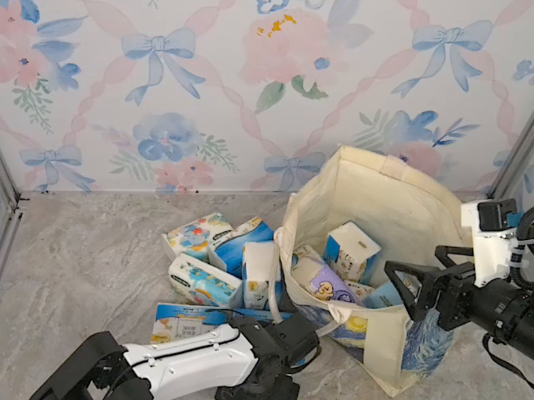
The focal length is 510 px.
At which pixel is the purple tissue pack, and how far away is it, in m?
(330, 286), 0.819 m
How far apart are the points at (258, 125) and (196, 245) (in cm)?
30.5
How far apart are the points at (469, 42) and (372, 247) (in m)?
0.437
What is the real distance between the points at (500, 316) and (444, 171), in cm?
78.1
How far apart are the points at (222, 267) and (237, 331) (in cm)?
37.9
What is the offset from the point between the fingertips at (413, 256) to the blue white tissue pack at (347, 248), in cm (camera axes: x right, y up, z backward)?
-0.5, 1.0, -33.1
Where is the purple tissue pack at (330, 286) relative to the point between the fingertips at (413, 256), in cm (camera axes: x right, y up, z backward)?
-6.9, -5.0, -17.3
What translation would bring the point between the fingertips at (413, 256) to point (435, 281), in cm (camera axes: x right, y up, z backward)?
-1.5, -2.4, 10.3
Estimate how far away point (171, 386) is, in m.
0.521
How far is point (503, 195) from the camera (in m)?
1.241
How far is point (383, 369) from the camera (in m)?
0.858
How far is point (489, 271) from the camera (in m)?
0.551
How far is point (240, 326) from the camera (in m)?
0.650
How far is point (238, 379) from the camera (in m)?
0.623
